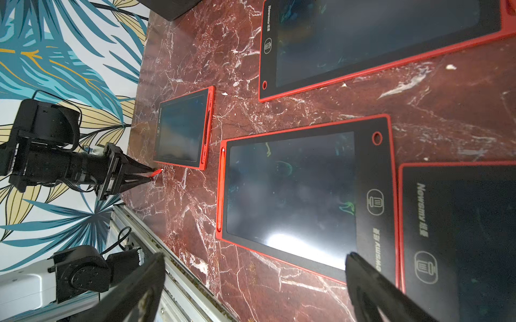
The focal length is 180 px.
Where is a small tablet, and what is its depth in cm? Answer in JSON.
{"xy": [183, 130], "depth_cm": 37.8}
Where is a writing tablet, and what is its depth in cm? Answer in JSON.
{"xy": [328, 41], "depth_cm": 19.9}
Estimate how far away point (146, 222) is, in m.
0.458
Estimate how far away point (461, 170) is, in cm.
12.8
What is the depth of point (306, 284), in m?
0.191
